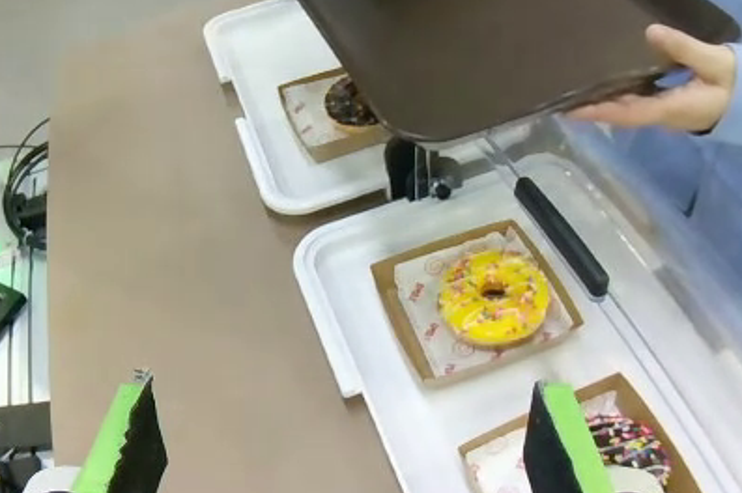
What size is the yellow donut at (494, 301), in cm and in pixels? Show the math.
Real size ≈ 9.0 cm
Edge pixels: (442, 290), (547, 307)
Apparent size = √((547 − 442)² + (307 − 290)²) = 106 px
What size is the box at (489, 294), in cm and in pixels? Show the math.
Real size ≈ 14.7 cm
Edge pixels: (395, 330), (554, 270)
Apparent size = √((554 − 395)² + (330 − 270)²) = 170 px
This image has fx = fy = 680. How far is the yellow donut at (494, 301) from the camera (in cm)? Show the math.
Depth = focal length × real size / apparent size = 680 × 9.0 / 106 = 57.7 cm
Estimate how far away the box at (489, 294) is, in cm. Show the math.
Depth = focal length × real size / apparent size = 680 × 14.7 / 170 = 58.8 cm
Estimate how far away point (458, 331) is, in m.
0.54
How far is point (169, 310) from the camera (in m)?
0.64
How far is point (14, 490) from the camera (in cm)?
65.5
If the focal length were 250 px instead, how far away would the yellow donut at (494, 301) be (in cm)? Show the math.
Depth = focal length × real size / apparent size = 250 × 9.0 / 106 = 21.2 cm
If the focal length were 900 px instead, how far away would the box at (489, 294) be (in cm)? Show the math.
Depth = focal length × real size / apparent size = 900 × 14.7 / 170 = 77.8 cm
